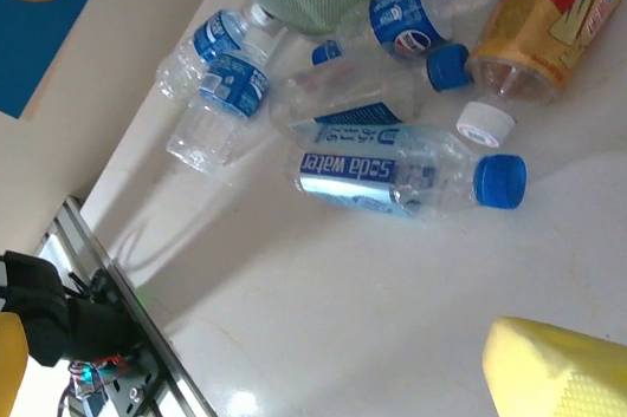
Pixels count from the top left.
Which side edge, left or right, would the white cap at pixel <483, 124> leave the frame through if it took the shortest horizontal path out?
=> Right.
Would tapping the white cap at pixel <483, 124> from the right move it closer to the middle of the image?
=> Yes.
